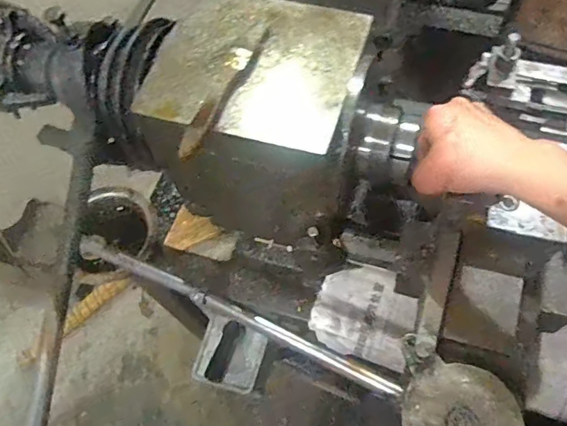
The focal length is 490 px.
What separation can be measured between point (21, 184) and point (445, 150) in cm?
174.8

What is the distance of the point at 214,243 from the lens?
709 mm

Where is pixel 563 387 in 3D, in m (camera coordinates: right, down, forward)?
(0.336, 0.208, 0.557)

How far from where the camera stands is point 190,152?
39.7 cm

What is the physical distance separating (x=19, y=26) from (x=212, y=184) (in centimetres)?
26.2

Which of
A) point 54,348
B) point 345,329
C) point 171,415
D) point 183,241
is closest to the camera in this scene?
point 54,348

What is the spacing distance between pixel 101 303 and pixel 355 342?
1.016m

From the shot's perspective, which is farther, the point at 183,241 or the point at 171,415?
the point at 171,415

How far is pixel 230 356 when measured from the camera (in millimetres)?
678

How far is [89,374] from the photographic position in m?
1.403

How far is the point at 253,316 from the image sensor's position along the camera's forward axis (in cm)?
49.6

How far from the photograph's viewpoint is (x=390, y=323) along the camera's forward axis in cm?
61.6

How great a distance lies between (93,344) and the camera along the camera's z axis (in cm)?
142.0

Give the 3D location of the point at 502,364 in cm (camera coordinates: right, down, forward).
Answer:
(20.6, 14.2, 44.1)

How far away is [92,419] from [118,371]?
146 millimetres

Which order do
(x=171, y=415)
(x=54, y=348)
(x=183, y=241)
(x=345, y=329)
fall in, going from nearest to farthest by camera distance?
(x=54, y=348) < (x=345, y=329) < (x=183, y=241) < (x=171, y=415)

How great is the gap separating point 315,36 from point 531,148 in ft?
0.701

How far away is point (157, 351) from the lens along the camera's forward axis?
1396 millimetres

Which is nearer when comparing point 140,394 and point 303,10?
point 303,10

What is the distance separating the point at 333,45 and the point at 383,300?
0.321 metres

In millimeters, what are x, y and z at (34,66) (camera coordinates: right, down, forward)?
(-263, -154, 560)

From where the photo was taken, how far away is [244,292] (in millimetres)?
685

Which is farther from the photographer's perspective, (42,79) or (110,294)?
(110,294)
